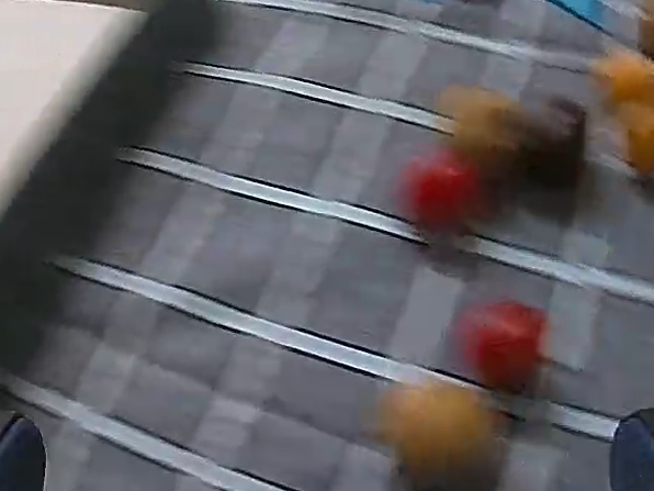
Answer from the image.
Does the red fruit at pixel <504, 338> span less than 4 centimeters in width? Yes
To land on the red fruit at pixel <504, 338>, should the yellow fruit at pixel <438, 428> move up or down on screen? Up
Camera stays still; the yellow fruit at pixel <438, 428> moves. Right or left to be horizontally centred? Left
